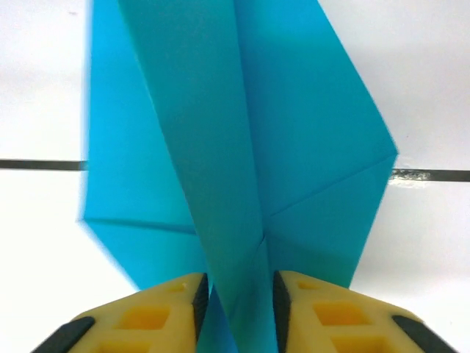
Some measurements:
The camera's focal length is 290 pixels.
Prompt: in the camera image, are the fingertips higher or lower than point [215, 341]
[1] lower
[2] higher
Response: [2] higher

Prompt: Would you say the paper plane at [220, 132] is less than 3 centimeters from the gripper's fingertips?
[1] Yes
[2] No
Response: [2] No

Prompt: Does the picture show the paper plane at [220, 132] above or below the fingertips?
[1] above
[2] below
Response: [1] above

